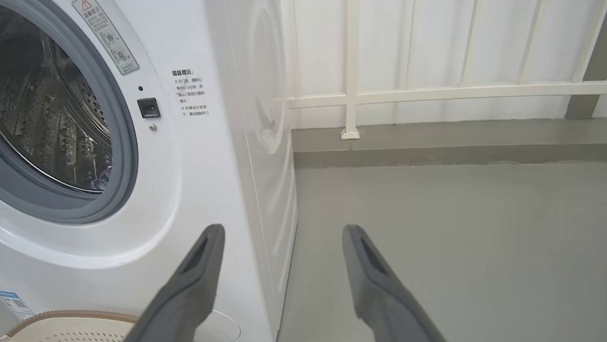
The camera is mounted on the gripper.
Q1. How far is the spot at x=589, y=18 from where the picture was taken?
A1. 92.5 cm

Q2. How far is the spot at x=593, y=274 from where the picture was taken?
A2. 62.4 cm

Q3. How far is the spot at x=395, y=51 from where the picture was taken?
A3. 100.1 cm

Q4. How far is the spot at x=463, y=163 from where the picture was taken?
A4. 103.2 cm

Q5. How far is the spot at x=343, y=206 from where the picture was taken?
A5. 88.9 cm

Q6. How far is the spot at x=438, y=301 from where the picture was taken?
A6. 59.5 cm

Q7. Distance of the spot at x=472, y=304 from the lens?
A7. 58.5 cm

